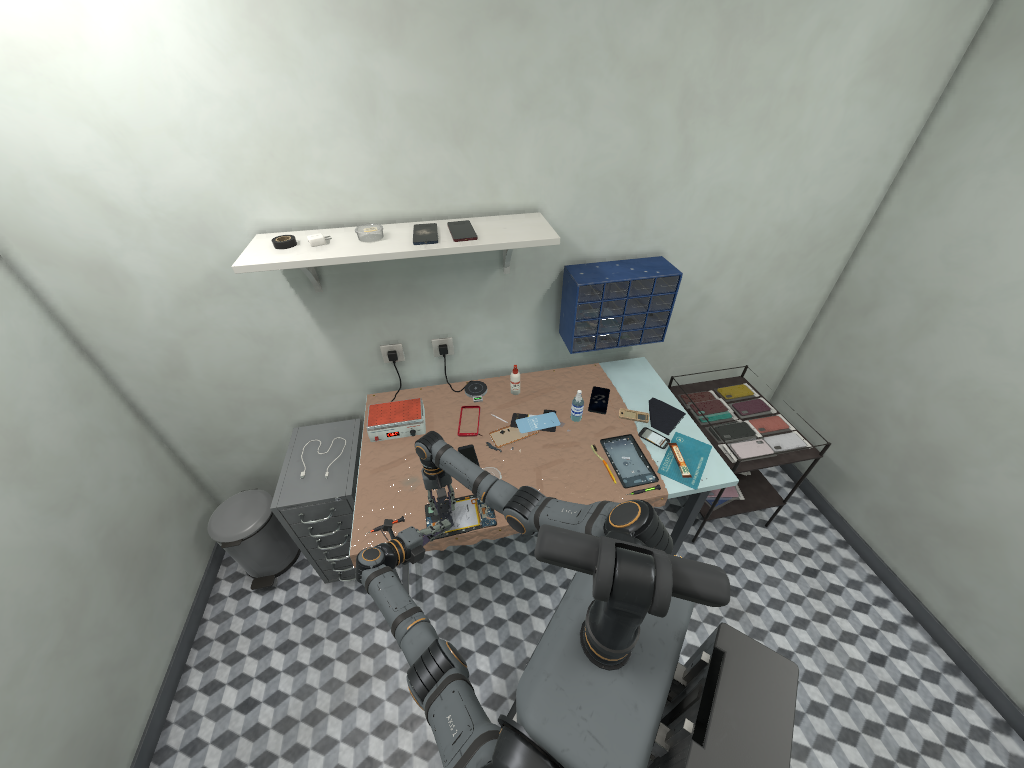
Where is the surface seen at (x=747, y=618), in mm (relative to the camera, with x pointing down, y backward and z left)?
(997, -1692, -1001)

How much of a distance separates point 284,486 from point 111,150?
43.46 inches

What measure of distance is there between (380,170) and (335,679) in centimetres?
184.1

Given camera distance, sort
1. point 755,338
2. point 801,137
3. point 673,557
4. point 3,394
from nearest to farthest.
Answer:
1. point 673,557
2. point 3,394
3. point 801,137
4. point 755,338

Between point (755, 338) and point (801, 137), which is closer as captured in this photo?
point (801, 137)

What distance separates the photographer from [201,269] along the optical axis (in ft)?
4.131

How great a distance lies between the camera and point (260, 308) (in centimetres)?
137.6

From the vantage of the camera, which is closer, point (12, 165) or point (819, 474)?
point (12, 165)

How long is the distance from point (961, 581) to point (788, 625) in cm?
62.8

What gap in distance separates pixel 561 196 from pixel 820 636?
6.639 feet

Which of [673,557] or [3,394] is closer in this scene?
[673,557]

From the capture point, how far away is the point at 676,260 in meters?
1.587

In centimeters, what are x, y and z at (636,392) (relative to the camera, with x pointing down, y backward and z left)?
(3.5, -165.4, -51.7)

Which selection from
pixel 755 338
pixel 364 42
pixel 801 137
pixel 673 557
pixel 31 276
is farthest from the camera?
pixel 755 338

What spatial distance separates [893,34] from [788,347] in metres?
1.238

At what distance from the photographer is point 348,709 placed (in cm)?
147.4

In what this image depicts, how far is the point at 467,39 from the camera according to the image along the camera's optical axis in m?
1.036

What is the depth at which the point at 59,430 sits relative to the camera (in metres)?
1.228

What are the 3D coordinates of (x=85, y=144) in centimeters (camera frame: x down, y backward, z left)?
(-61.2, -101.7, 109.0)

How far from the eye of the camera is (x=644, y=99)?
3.951ft

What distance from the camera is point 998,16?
3.999ft

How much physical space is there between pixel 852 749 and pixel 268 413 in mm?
2491

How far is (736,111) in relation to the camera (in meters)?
1.278
